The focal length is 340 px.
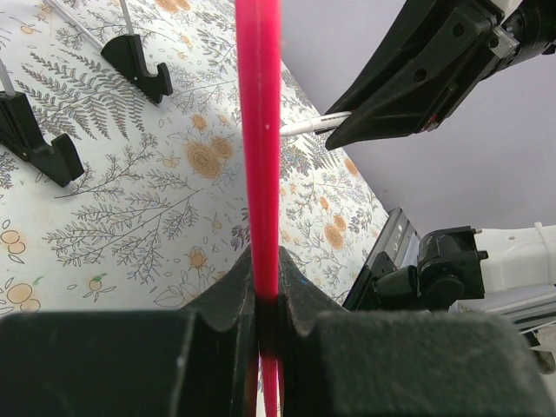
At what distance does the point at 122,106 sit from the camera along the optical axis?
1.061 ft

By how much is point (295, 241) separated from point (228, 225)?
10.3 cm

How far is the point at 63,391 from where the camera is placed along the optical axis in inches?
1.14

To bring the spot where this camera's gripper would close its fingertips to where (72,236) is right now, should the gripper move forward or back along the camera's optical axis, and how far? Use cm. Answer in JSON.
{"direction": "forward", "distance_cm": 8.6}

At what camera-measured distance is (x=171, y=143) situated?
13.67 inches

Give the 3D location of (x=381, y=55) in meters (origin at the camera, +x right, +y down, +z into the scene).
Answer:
(0.080, -0.113, 0.243)

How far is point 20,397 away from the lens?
1.13 inches

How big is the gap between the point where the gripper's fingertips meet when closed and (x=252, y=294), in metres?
0.053

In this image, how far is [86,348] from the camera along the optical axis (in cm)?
3.1

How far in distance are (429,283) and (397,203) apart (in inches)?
13.29

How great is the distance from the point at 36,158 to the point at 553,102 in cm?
69.5

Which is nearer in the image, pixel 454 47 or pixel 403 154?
pixel 454 47

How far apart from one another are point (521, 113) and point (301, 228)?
0.441 m

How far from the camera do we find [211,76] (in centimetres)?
45.8

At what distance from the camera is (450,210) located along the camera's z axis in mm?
676

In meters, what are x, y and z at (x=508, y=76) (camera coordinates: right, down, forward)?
(0.390, -0.221, 0.553)

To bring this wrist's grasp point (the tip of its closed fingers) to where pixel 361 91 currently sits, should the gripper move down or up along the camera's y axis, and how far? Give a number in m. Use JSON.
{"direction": "up", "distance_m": 0.108}

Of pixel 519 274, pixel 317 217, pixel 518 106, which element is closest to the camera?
pixel 519 274

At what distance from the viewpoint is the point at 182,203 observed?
0.319 metres

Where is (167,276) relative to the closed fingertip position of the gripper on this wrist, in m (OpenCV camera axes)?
(-0.082, 0.034, 0.123)

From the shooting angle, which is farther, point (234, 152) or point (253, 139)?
point (234, 152)

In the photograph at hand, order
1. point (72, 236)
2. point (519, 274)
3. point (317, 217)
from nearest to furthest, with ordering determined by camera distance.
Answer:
1. point (72, 236)
2. point (519, 274)
3. point (317, 217)

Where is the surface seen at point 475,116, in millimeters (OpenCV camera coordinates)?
(361, -168, 596)

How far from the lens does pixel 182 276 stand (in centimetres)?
28.2

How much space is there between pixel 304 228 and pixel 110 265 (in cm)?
25.5

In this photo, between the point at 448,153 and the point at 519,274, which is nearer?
the point at 519,274

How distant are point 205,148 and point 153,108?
68mm
